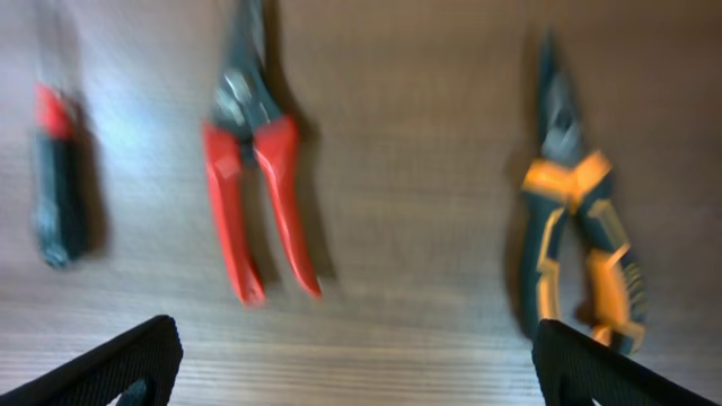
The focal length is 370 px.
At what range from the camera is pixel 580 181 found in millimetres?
171

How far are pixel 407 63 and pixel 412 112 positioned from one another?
0.03 m

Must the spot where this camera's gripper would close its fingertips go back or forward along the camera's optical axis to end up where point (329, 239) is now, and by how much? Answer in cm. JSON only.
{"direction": "forward", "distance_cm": 10.9}

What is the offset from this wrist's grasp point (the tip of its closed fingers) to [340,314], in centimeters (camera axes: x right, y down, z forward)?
(-1.0, 2.9, 11.4)

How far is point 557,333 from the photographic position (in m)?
0.08

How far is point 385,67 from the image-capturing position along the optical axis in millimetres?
191

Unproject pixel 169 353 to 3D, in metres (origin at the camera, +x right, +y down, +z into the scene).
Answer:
(-0.047, 0.038, 0.090)

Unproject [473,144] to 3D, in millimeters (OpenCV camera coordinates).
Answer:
(61, -30, 192)

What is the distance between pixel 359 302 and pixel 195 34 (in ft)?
0.57

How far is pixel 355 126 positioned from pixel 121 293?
6.78 inches

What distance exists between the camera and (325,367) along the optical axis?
0.21 m

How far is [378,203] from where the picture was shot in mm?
199

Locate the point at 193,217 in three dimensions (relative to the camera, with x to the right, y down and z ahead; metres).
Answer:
(-0.094, 0.009, 0.209)

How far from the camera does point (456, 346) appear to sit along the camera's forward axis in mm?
205

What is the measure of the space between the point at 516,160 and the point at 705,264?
11.3cm

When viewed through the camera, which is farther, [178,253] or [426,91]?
[178,253]

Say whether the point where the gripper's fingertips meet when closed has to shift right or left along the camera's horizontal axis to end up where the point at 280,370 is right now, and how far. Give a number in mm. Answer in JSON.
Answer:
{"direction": "left", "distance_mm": 46}

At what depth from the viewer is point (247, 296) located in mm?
198

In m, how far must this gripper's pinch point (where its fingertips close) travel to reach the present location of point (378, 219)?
0.11

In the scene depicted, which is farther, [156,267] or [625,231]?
[156,267]

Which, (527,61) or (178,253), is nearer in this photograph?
(527,61)

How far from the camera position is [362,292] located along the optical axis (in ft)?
0.68

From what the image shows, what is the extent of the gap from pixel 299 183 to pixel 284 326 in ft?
0.28

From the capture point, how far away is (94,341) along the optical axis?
0.734ft

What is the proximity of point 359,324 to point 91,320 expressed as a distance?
165 mm
